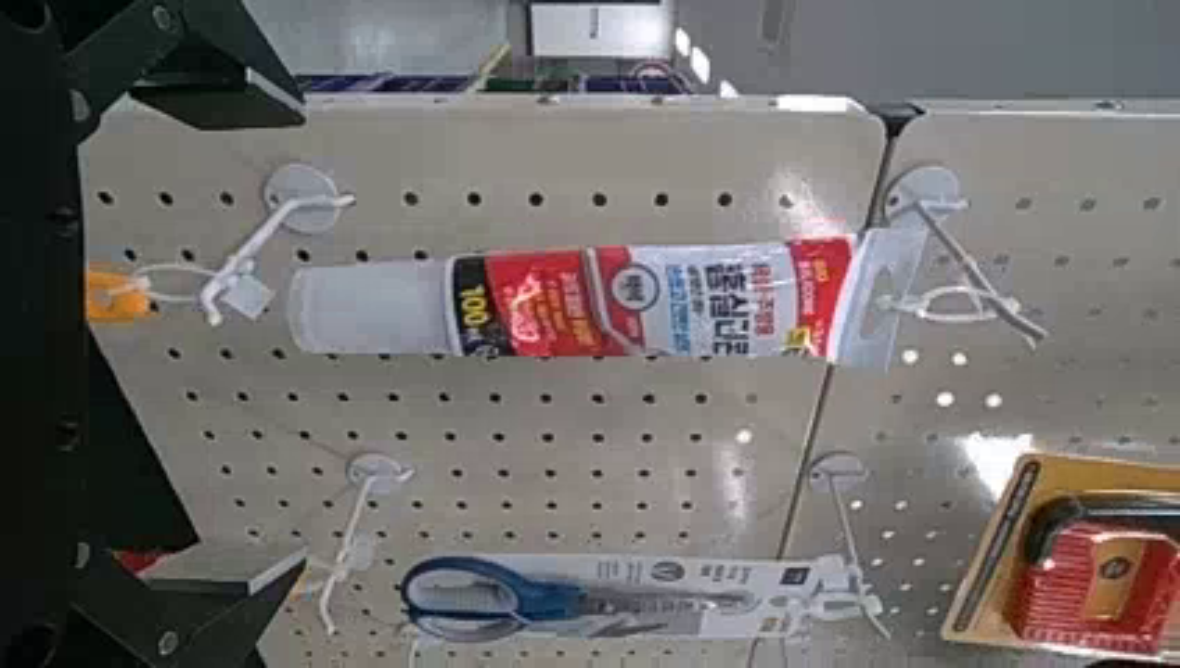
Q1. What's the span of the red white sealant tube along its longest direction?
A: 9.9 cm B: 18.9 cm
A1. B

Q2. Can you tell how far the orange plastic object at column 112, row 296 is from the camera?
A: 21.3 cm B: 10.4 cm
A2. A

